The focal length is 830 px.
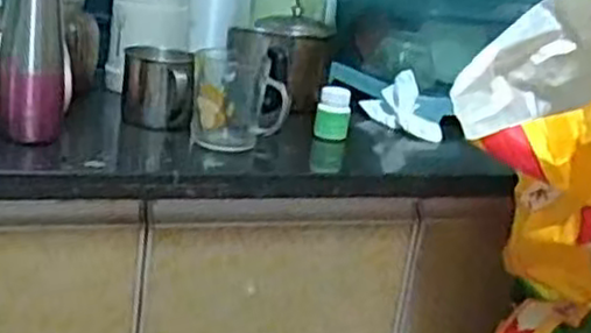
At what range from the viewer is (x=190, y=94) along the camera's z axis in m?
0.97

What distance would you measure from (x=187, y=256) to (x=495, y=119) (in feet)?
1.22

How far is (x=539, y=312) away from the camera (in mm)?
960

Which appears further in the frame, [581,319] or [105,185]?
[581,319]

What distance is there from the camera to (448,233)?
110.0 cm

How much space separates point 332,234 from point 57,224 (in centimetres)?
32.0

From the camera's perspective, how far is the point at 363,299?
3.403 ft

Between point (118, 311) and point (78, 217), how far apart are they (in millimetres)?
129

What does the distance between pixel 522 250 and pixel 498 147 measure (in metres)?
0.20

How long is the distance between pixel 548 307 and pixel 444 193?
0.20 metres

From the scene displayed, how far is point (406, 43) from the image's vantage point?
132.3 centimetres

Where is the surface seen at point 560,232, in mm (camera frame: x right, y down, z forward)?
(259, 65, 826)

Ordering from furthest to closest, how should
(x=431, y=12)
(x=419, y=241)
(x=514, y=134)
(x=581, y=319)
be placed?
1. (x=431, y=12)
2. (x=419, y=241)
3. (x=581, y=319)
4. (x=514, y=134)

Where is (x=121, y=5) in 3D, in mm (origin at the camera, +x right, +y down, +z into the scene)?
(-242, -225, 1152)

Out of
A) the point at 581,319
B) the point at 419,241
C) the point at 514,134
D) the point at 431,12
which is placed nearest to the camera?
the point at 514,134

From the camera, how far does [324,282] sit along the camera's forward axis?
1.01 m

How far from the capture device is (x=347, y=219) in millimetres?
985

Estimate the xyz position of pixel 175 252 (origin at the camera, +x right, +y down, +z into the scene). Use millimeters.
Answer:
(-134, 95, 922)

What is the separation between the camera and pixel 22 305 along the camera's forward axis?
867mm

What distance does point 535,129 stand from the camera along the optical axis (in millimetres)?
810

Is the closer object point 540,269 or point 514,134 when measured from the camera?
point 514,134

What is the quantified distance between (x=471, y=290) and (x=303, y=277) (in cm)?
26.4

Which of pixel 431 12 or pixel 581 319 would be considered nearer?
pixel 581 319
